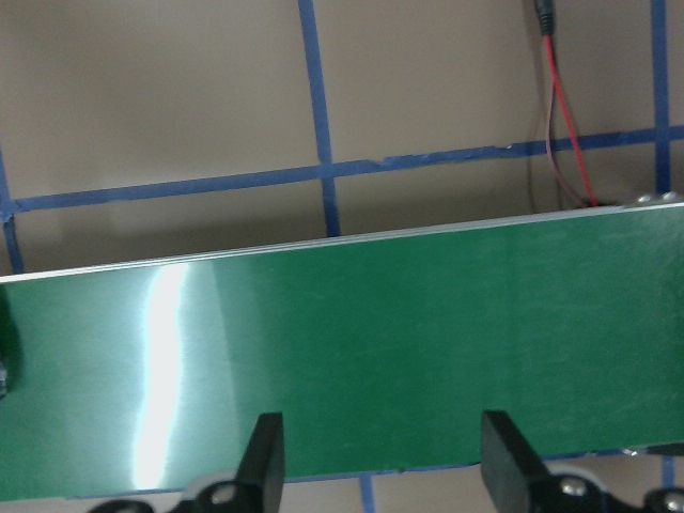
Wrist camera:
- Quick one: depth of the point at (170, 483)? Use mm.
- Roughly 319 mm from the viewpoint.
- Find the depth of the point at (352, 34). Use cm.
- Maybe 33.7 cm.
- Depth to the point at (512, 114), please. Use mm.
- I'd say 342 mm.
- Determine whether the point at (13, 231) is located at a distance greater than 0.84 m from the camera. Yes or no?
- No.
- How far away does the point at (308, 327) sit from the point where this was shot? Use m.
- Looks like 0.303 m.
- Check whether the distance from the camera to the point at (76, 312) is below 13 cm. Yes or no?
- No.
